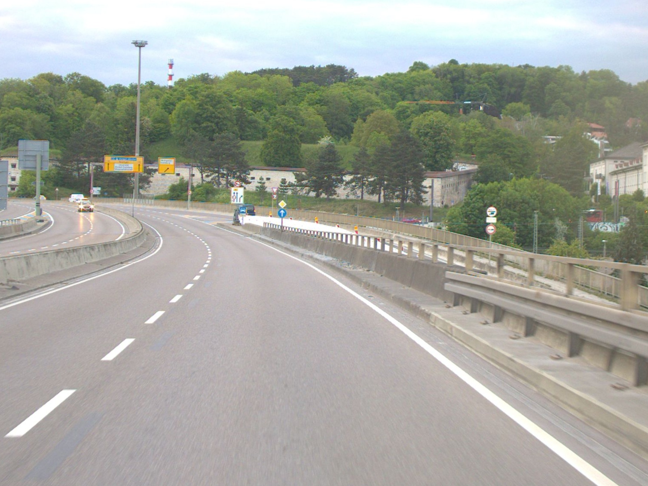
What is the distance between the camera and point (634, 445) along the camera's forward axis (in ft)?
33.1

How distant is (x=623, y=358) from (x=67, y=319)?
1167cm

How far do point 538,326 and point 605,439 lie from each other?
6621 mm

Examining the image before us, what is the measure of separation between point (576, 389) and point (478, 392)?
1.47 metres

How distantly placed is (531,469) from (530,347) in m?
7.13

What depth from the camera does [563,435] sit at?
10.8 metres

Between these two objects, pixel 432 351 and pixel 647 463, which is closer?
pixel 647 463

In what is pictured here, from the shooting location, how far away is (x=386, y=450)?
10.0 metres

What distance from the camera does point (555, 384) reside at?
520 inches

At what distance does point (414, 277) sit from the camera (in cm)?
3363

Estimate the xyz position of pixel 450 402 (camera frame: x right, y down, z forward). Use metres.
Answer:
(1.09, 1.37, 12.75)

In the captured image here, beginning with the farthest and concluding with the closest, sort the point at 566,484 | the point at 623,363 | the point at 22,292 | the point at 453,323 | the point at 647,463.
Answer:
the point at 22,292 > the point at 453,323 > the point at 623,363 > the point at 647,463 > the point at 566,484

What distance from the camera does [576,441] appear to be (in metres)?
10.5

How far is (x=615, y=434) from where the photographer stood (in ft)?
34.9

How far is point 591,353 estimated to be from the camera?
14.7m

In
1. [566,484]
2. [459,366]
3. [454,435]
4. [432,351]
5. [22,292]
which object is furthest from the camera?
[22,292]

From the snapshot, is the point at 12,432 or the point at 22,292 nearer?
the point at 12,432

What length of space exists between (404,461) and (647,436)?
1.66 m

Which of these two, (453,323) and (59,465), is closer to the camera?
(59,465)

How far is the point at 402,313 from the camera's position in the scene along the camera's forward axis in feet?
82.4

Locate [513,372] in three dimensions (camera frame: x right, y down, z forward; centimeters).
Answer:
(199, 135, 1546)

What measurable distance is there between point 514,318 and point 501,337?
2.00 meters

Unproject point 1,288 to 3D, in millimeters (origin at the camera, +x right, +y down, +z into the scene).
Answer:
(-6741, 934, 30638)
